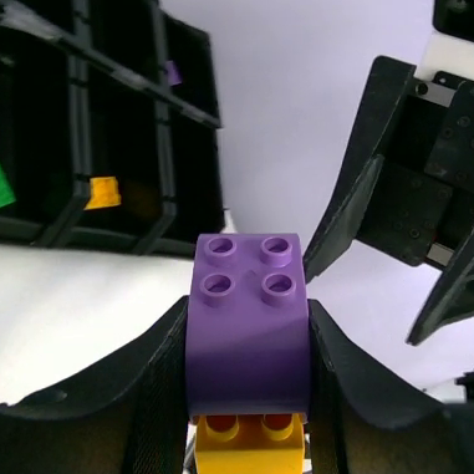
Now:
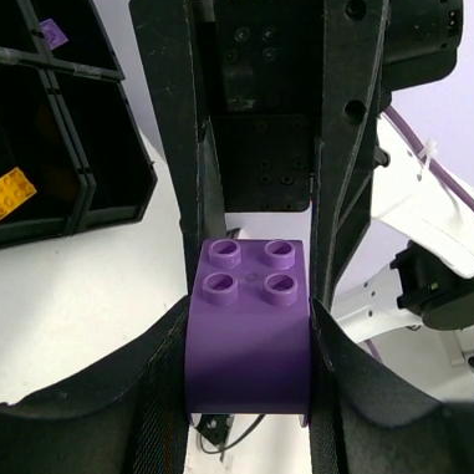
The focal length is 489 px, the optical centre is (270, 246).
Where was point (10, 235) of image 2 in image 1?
[87, 239]
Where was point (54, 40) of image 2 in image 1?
[170, 79]
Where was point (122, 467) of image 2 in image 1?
on the gripper
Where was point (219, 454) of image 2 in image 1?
out of view
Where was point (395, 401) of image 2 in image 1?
on the gripper
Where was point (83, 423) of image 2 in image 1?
on the gripper
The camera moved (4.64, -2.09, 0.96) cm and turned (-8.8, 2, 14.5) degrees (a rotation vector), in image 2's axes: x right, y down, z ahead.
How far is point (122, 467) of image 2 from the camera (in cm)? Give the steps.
In image 1: it moves with the camera, so can't triangulate
Depth ~ 7.0 cm
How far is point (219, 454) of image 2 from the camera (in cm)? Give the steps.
In image 1: out of view, so can't triangulate
Depth ~ 67.9 cm
